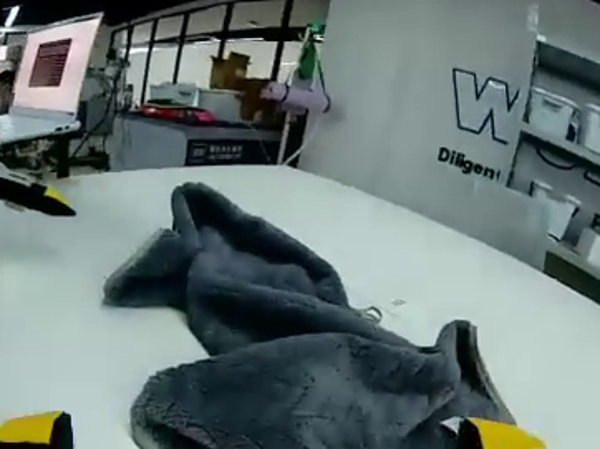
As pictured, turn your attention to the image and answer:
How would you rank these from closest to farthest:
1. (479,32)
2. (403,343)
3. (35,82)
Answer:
(403,343) < (35,82) < (479,32)

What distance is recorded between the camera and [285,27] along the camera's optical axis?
11.385 ft

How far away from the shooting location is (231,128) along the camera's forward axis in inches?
94.76

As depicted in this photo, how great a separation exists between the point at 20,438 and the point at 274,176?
0.988 meters

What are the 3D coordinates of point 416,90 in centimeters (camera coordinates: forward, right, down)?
(243.3, 90.6, -103.3)

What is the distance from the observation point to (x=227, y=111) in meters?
2.610

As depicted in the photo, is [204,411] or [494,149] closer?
[204,411]

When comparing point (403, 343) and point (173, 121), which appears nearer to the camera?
point (403, 343)

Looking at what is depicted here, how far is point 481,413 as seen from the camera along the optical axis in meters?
0.252

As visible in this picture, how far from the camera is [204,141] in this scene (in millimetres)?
2277

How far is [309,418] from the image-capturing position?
0.630 ft

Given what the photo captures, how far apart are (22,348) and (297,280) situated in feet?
0.923

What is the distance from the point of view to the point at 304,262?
393mm

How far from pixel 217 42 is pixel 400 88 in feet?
9.100

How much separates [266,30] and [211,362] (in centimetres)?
418.8

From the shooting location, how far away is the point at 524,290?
600mm

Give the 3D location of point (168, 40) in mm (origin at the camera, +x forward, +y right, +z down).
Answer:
(4624, -1968, -2929)

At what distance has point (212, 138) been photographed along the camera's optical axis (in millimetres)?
2317

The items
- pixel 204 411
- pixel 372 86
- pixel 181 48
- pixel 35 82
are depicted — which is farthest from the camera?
pixel 181 48

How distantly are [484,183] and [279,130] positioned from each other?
5.961 feet

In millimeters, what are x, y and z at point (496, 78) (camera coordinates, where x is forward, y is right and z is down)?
(2065, 1425, -1063)

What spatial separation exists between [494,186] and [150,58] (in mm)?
5401

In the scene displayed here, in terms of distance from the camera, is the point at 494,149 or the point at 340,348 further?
the point at 494,149
